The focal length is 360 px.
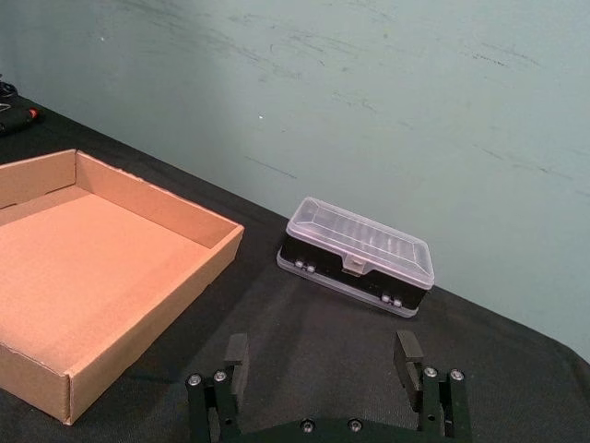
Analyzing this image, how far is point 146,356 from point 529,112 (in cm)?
62.7

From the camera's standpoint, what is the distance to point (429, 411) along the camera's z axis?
12.0cm

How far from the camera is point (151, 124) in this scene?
80.8 centimetres

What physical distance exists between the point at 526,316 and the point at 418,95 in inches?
18.21

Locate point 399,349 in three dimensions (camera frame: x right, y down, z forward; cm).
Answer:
(4.5, 5.4, 15.4)

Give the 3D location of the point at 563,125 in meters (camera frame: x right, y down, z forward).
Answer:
(0.417, -0.149, 0.556)

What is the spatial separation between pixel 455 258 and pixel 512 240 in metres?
0.100

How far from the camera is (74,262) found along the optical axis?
29.2 centimetres

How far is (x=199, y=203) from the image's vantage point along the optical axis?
44.1 centimetres

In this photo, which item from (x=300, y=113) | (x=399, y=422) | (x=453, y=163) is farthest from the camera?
(x=300, y=113)

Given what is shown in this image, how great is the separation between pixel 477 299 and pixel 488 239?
12.9cm

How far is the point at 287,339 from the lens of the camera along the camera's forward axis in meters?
0.298

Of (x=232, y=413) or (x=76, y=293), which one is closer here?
(x=232, y=413)

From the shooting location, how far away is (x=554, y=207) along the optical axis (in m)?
0.601

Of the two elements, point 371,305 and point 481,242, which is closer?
point 371,305

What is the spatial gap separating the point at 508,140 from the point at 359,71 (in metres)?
0.272

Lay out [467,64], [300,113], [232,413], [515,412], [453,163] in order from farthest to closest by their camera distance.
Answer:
[300,113] > [453,163] > [467,64] > [515,412] > [232,413]

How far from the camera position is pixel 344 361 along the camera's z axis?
298 millimetres

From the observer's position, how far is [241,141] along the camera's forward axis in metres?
0.750

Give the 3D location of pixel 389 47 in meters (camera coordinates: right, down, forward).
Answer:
(0.159, -0.291, 0.601)

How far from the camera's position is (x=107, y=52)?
782mm

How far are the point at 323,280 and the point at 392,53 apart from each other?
0.432 meters

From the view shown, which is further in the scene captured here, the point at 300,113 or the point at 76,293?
the point at 300,113
